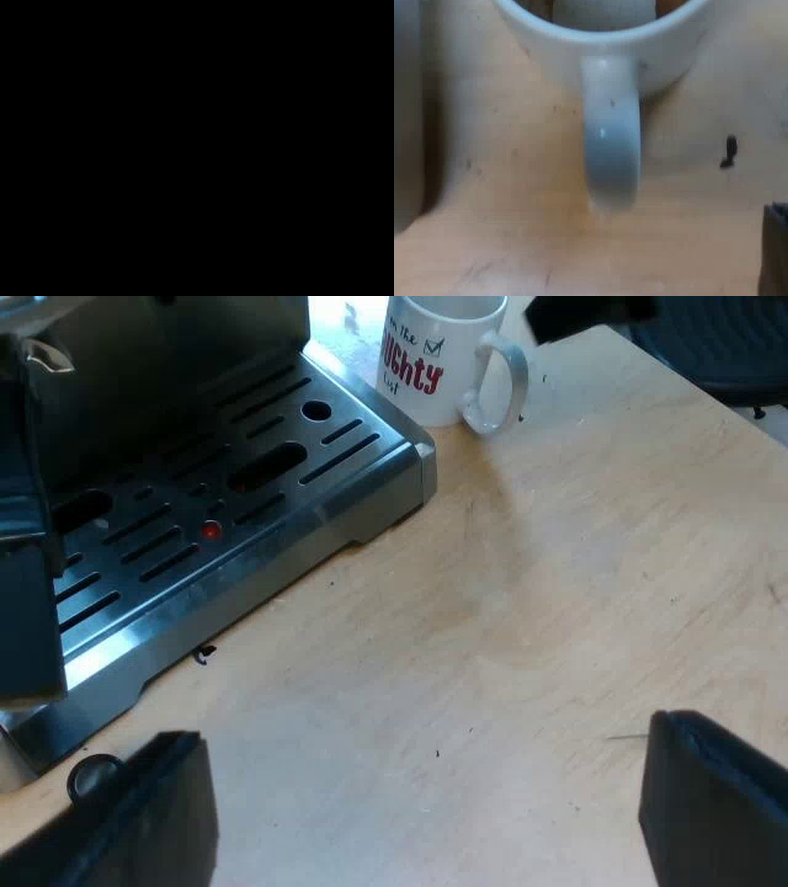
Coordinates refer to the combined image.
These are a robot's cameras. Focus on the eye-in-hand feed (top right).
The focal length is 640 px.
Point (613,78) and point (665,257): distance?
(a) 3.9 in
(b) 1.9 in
a
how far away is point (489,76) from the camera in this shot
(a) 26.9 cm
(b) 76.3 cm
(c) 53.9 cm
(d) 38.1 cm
a
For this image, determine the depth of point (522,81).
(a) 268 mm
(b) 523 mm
a
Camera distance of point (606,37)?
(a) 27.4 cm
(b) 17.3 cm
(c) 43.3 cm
b
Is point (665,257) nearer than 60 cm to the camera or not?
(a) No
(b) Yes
b
